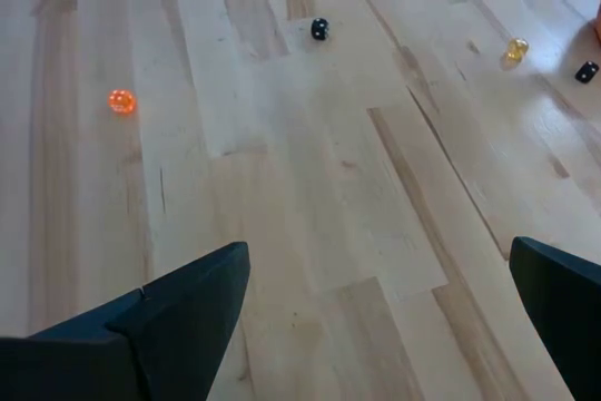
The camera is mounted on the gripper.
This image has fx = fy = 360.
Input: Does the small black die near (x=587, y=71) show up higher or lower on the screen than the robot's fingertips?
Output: higher
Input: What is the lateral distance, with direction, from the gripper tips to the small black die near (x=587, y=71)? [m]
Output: right 0.202 m
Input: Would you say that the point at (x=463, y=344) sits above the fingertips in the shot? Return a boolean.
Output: false
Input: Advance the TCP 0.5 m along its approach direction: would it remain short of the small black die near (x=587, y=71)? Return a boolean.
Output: false
